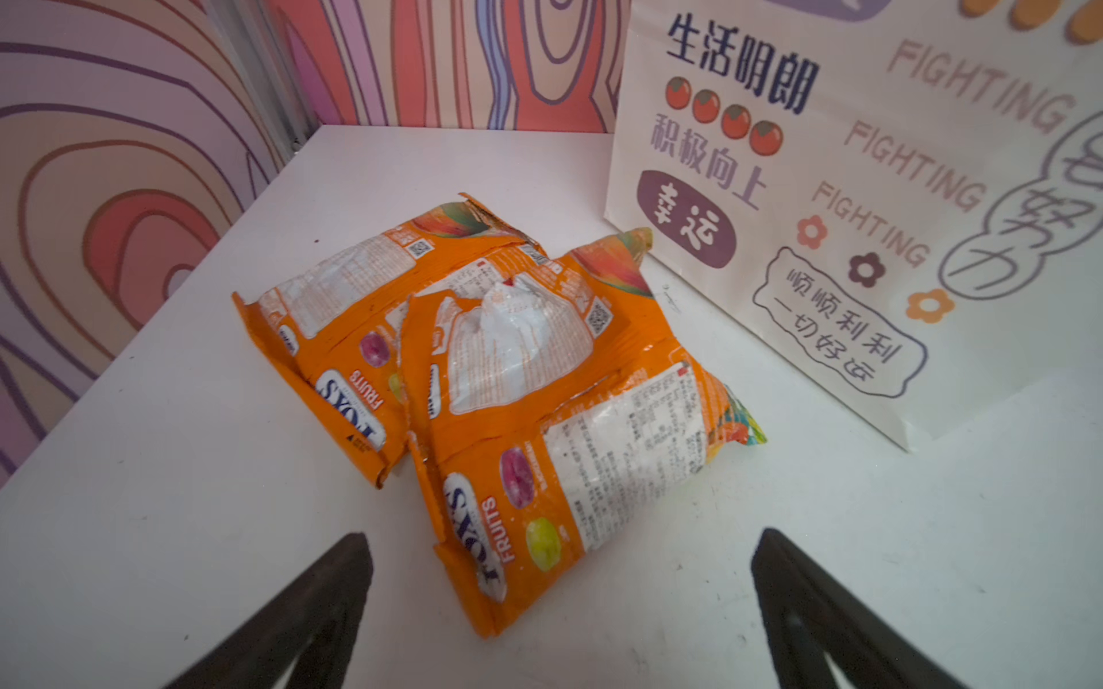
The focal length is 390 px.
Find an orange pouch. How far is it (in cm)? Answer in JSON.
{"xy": [569, 412], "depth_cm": 13.4}
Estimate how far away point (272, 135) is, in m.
0.388
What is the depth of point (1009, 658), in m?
0.133
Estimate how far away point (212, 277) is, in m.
0.247
